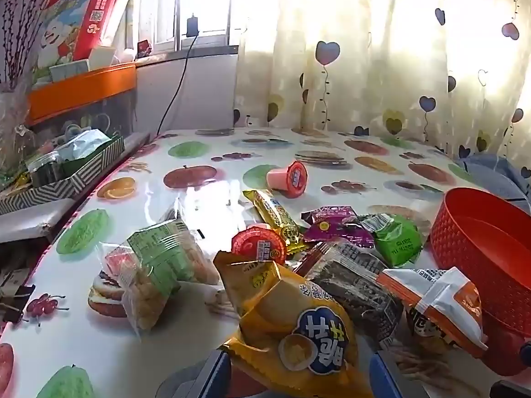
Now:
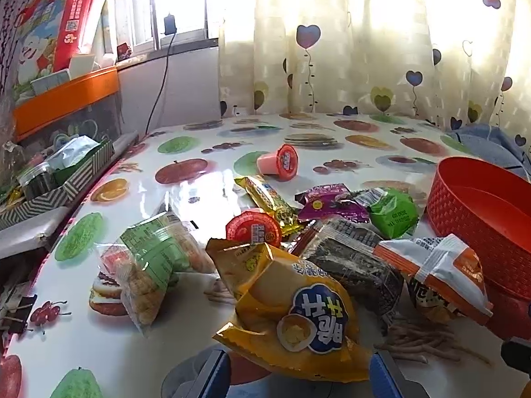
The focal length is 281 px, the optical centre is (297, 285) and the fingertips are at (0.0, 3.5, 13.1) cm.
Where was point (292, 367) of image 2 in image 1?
[292, 385]
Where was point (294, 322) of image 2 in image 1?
[296, 342]
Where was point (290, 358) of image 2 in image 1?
[290, 377]
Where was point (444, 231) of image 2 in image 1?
[445, 261]
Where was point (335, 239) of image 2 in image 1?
[340, 263]
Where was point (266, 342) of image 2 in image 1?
[268, 359]
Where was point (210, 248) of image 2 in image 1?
[219, 260]
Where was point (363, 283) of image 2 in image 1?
[364, 309]
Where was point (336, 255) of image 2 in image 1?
[340, 279]
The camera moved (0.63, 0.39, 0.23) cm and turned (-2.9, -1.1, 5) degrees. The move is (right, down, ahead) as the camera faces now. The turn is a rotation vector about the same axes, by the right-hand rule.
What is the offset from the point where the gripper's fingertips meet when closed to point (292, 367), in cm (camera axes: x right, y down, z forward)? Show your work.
Same point in image 1: (292, 385)
Lens distortion: small
Without the rotation = (292, 385) rotated by (2.9, 1.1, -5) degrees = (305, 369)
Shift in x = 305 - 292 = 13 px
Pixels from centre = 305 - 297 = 8 px
Depth = (focal length × move right - pixels from centre × move ahead) / shift = (281 × 0.63 - 8 × 0.23) / 13 = (177.03 - 1.84) / 13 = 175.19 / 13 = 13.5 cm
Right of the camera ≈ -0.2 cm
Down from the camera ≈ 4.1 cm
Offset = (right, down, depth) - fingertips = (-0.2, 4.1, 13.5) - (0.0, 3.5, 13.1) = (-0.2, 0.6, 0.4) cm
Between the fingers? yes
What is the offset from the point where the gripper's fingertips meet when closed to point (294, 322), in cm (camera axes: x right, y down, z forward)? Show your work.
Same point in image 1: (296, 342)
Lens distortion: small
Without the rotation = (296, 342) rotated by (2.9, 1.1, -5) degrees = (306, 327)
Shift in x = 306 - 294 = 12 px
Pixels from centre = 306 - 297 = 9 px
Depth = (focal length × move right - pixels from centre × move ahead) / shift = (281 × 0.63 - 9 × 0.23) / 12 = (177.03 - 2.07) / 12 = 174.96 / 12 = 14.6 cm
Right of the camera = (x - centre x) × depth / focal length = (294 - 297) × 14.6 / 281 = -0.2 cm
Down from the camera = (y - centre y) × depth / focal length = (322 - 285) × 14.6 / 281 = 1.9 cm
Offset = (right, down, depth) - fingertips = (-0.2, 1.9, 14.6) - (0.0, 3.5, 13.1) = (-0.2, -1.6, 1.5) cm
Between the fingers? no
